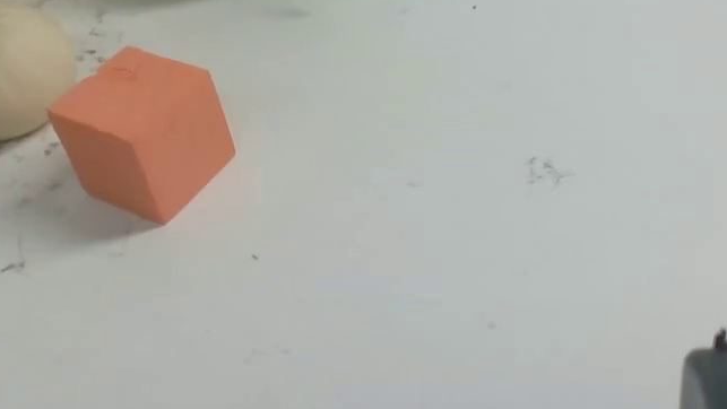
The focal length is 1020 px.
camera depth of the spot at pixel (476, 305): 269 mm
nearer to lens (the spot at pixel (364, 137) / the spot at pixel (637, 314)): the spot at pixel (637, 314)
d(the spot at pixel (9, 20), the spot at pixel (150, 87)): 70 mm
camera range to the spot at pixel (9, 20): 345 mm
depth at the spot at pixel (570, 368): 250 mm
